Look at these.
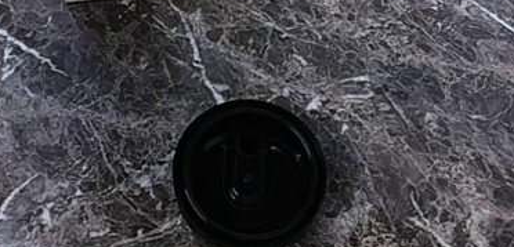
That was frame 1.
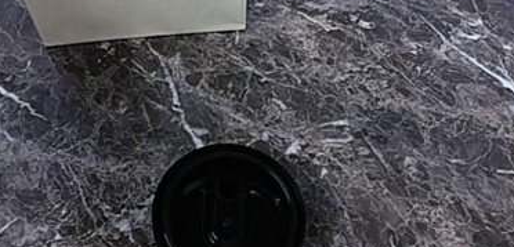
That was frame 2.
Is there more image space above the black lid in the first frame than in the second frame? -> No
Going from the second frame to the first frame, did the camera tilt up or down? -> Down
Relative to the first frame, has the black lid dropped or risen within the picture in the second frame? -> Dropped
